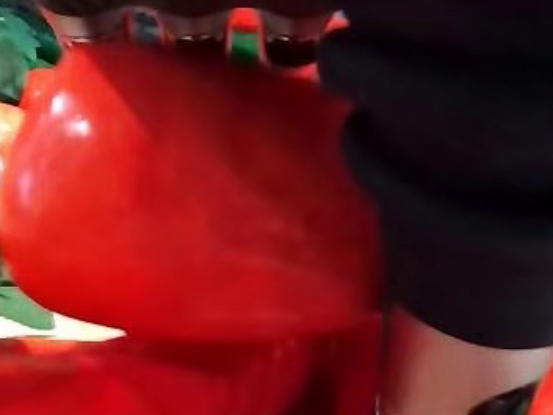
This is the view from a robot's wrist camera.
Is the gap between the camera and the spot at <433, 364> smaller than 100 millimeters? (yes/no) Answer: yes
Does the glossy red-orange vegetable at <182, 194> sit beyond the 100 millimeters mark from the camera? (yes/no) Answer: no
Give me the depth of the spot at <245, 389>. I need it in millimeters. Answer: roughly 105 millimeters
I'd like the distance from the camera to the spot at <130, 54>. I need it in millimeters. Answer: roughly 78 millimeters
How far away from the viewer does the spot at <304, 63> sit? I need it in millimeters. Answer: roughly 98 millimeters
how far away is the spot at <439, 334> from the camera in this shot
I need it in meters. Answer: roughly 0.074 meters
